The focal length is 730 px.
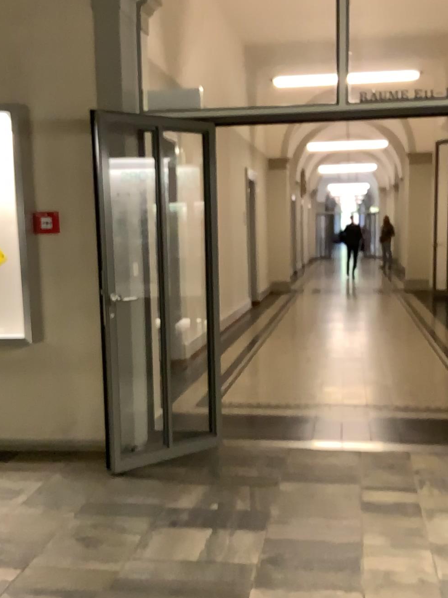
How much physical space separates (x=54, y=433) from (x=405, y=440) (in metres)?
2.30

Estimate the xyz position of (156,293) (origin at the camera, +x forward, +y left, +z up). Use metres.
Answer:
(4.43, 0.41, 0.03)

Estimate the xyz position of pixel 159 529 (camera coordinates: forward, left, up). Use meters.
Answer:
(3.54, 0.31, -1.12)

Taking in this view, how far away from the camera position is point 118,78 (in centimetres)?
453

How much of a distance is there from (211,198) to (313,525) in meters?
2.15

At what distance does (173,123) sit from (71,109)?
0.69 meters

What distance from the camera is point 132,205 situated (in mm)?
4248

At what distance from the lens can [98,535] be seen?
3482 millimetres

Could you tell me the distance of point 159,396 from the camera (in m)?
4.55

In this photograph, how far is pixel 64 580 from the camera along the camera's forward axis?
10.00 ft

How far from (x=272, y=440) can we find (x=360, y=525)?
130 cm

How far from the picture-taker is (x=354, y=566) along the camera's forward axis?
10.1ft

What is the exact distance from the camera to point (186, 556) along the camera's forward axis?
3242 mm

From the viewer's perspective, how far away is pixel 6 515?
12.3ft

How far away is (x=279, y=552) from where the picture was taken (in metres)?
3.24

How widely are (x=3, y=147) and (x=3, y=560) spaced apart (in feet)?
8.47

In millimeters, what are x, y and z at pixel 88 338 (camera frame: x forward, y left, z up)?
(4770, 880, -255)
